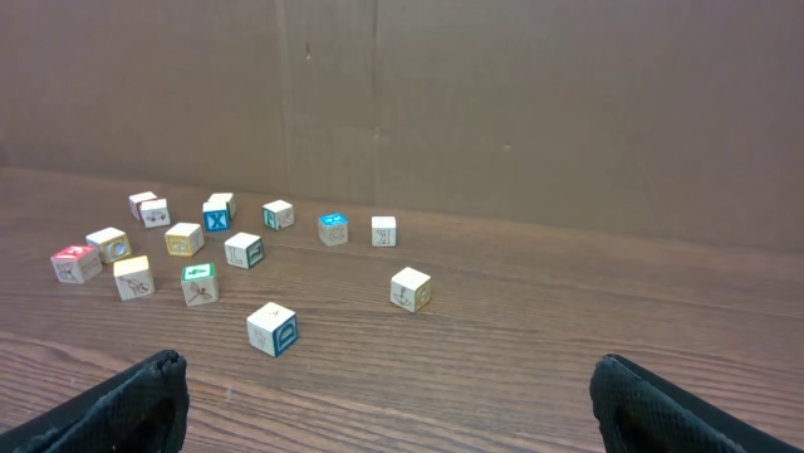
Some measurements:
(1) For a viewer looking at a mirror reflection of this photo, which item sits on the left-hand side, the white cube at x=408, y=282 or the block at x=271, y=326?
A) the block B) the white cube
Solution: B
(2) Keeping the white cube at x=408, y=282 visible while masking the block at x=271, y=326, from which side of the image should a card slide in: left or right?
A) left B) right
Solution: A
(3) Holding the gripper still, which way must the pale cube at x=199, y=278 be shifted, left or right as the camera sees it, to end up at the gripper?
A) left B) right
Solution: B
